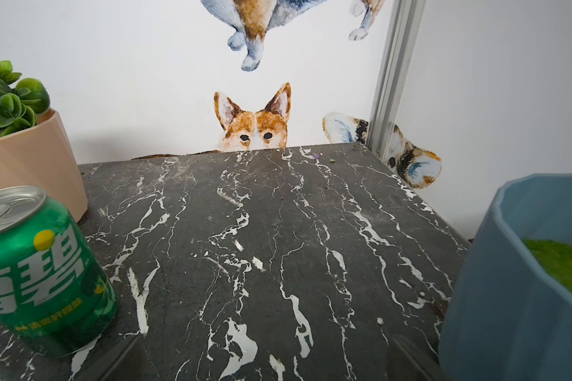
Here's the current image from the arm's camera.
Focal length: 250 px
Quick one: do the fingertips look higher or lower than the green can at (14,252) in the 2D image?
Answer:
Lower.
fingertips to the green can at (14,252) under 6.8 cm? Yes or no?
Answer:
No.
